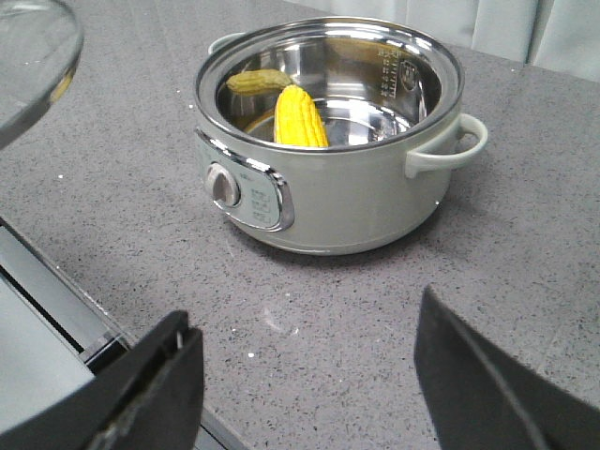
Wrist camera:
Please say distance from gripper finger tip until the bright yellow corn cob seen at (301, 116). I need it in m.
0.350 m
